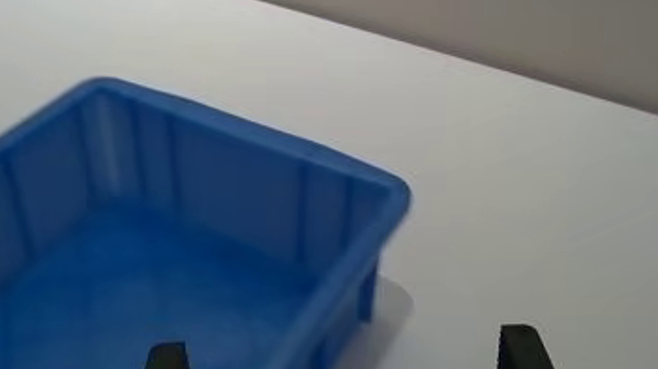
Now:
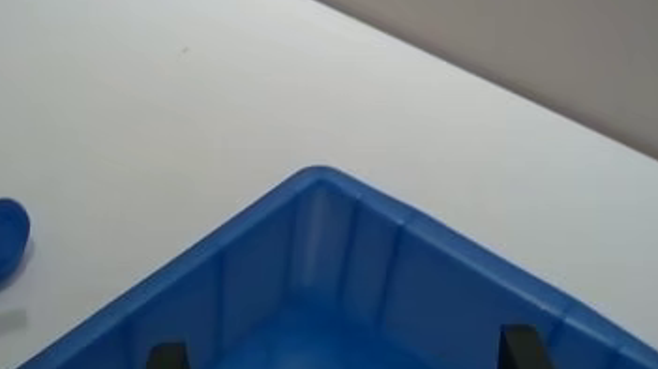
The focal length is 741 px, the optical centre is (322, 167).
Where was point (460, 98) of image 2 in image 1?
[265, 28]
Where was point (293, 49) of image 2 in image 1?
[108, 8]
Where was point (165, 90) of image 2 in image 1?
out of view
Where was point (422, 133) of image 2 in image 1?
[229, 61]
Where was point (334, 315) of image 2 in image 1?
[141, 212]
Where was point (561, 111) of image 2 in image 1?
[359, 27]
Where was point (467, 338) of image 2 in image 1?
[246, 201]
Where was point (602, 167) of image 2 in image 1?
[392, 66]
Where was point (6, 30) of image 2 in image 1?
out of view
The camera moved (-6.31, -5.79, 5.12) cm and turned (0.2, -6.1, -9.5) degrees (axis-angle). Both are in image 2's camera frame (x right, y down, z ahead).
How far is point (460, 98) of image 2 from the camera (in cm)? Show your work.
In image 1: (265, 28)
Lens distortion: small
Corrected for the turn = (265, 28) rotated by (-0.2, 6.1, 9.5) degrees = (367, 30)
Disparity in x = 367 − 460 = -93 px
Pixels from centre = 367 − 322 = 45 px
Depth = (focal length × move right − pixels from centre × move ahead) ÷ disparity = (741 × (-6.31) − 45 × 5.12) ÷ (-93) = (-4675.71 − 230.4) ÷ (-93) = -4906.11 ÷ (-93) = 52.8 cm
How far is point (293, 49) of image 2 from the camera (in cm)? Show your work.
In image 1: (108, 8)
Lens distortion: small
Corrected for the turn = (108, 8) rotated by (-0.2, 6.1, 9.5) degrees = (219, -12)
Disparity in x = 219 − 293 = -74 px
Pixels from centre = 219 − 322 = -103 px
Depth = (focal length × move right − pixels from centre × move ahead) ÷ disparity = (741 × (-6.31) − (-103) × 5.12) ÷ (-74) = (-4675.71 − (-527.36)) ÷ (-74) = -4148.35 ÷ (-74) = 56.1 cm
